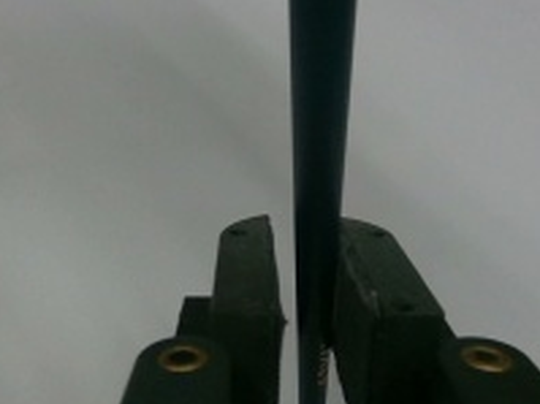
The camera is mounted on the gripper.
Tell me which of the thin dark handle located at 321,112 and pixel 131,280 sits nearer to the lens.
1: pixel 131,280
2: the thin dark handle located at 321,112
2: the thin dark handle located at 321,112

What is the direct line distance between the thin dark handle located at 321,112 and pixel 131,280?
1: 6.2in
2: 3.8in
2: 3.8in

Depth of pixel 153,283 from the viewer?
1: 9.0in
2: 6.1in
2: 6.1in

